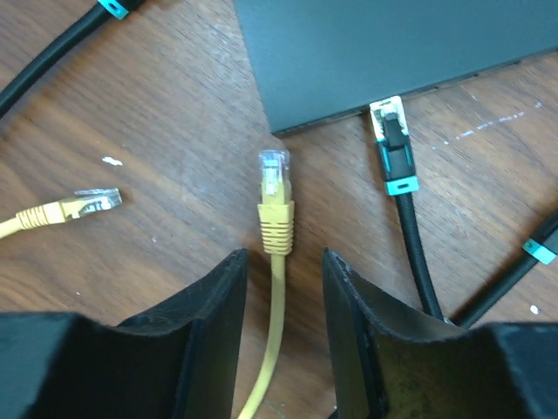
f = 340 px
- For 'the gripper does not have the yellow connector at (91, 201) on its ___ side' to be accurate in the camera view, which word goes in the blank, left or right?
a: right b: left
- a
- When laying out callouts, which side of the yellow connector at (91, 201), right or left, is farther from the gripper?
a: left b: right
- a
